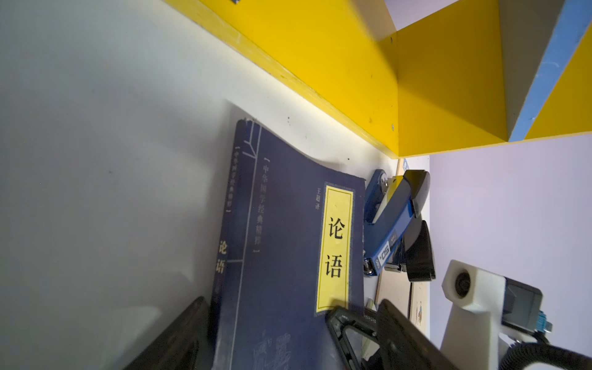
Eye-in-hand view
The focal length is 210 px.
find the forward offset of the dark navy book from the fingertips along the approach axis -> 3.1 cm
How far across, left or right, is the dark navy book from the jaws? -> left: 0.3 cm
